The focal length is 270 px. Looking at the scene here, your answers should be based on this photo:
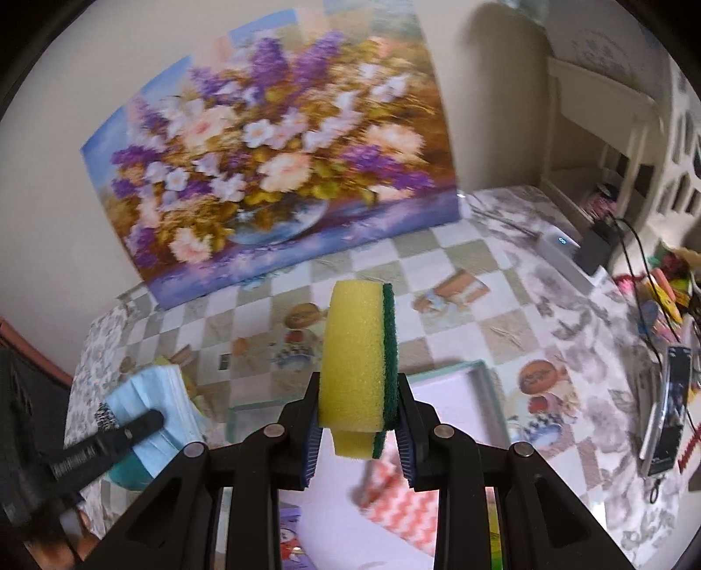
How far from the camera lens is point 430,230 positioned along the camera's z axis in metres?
0.395

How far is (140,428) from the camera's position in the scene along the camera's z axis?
133mm

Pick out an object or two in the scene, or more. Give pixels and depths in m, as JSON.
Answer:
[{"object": "flower painting", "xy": [272, 167], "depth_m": 0.324}, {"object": "pink zigzag cloth", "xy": [403, 504], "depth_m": 0.188}, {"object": "shallow teal-rimmed tray", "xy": [478, 368], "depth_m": 0.255}, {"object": "checked tablecloth", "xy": [443, 281], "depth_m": 0.339}, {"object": "sponge", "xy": [357, 360], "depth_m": 0.102}]

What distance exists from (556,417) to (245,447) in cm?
30.0

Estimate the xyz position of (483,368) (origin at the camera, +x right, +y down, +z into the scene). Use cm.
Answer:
(12.9, 5.9, 24.4)

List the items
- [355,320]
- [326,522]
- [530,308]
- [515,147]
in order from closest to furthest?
[355,320] < [326,522] < [530,308] < [515,147]

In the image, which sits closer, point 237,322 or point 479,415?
point 479,415

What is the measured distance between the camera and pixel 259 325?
0.374 m

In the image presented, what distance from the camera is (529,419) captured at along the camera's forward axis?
0.223 metres

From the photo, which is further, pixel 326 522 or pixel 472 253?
pixel 472 253

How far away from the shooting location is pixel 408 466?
72mm

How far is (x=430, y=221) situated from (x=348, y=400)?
1.188 ft

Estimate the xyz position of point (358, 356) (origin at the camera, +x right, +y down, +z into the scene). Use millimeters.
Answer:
(1, 18, 103)

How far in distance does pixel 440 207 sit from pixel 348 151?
0.162 meters

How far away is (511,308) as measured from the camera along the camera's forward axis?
0.296 metres

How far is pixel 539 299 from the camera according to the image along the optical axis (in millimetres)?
292

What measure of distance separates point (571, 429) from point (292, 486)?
0.298 m

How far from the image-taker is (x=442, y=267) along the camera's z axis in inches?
13.78
